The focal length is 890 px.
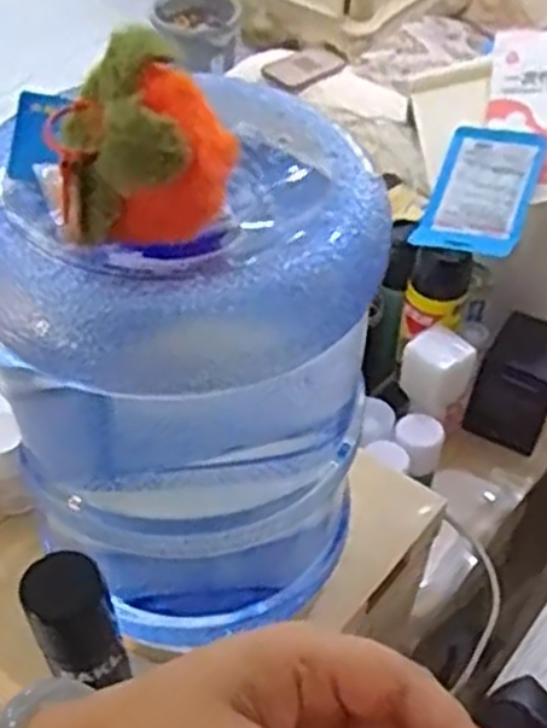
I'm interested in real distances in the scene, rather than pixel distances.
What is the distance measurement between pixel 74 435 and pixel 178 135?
191mm

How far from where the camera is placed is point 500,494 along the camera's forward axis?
3.551ft

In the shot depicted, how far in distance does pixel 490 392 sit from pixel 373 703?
875 millimetres

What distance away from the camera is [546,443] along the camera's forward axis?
1134 mm

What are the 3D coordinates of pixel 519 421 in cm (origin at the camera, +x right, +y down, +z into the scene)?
(30.4, 7.4, 111.0)

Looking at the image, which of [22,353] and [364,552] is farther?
[364,552]

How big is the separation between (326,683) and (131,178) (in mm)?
209

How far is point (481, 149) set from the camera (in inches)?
40.50

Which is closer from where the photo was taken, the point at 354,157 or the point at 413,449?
the point at 354,157

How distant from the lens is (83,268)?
40.6 cm

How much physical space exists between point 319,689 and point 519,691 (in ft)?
1.405

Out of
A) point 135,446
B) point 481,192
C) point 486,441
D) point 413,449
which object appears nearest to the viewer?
point 135,446

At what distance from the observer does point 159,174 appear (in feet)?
1.195

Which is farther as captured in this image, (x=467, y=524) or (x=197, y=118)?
(x=467, y=524)

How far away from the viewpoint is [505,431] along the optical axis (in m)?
1.115

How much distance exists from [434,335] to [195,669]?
2.287ft

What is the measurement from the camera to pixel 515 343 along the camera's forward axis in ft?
3.638

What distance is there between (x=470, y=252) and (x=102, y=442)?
57.0 centimetres

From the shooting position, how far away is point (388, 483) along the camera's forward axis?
678 mm

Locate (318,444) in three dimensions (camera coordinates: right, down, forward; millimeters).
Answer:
(26, 47, 514)

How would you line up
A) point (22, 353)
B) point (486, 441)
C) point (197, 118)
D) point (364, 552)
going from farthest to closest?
point (486, 441) > point (364, 552) > point (22, 353) > point (197, 118)

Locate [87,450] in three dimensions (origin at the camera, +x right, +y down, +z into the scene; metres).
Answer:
(-0.103, 0.049, 0.493)

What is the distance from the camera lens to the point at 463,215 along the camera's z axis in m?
0.993
